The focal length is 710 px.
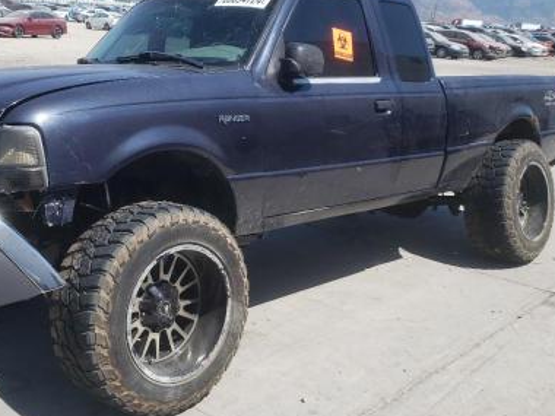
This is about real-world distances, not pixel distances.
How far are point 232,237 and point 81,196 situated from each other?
0.71m

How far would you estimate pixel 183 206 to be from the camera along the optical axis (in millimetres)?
3063

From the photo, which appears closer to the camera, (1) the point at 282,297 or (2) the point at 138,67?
(2) the point at 138,67

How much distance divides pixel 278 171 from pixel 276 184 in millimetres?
69

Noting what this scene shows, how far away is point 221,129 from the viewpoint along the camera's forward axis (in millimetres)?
3266

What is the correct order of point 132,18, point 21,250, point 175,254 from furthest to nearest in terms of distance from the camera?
1. point 132,18
2. point 175,254
3. point 21,250

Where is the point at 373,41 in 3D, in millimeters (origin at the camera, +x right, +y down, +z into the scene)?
(571, -998, 4297)

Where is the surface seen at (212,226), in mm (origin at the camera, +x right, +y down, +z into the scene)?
(-283, 82, 3084)

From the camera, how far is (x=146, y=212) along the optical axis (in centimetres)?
290

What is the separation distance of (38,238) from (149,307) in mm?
563

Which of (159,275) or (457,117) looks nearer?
(159,275)

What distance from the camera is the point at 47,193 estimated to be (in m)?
2.73

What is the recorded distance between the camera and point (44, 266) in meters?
2.57

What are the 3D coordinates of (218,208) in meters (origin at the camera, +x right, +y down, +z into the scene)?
(-0.30, 0.00, 3.54)

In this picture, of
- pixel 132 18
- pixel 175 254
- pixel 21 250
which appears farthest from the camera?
pixel 132 18

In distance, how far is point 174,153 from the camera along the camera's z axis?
3.17 m

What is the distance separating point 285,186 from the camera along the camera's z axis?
3.67 meters

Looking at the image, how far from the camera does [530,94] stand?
5.62m

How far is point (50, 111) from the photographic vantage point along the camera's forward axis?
2.67m

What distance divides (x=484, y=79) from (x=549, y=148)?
123cm

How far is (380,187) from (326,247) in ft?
4.63

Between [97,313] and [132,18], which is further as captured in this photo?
[132,18]

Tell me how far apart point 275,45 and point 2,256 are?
1.81m
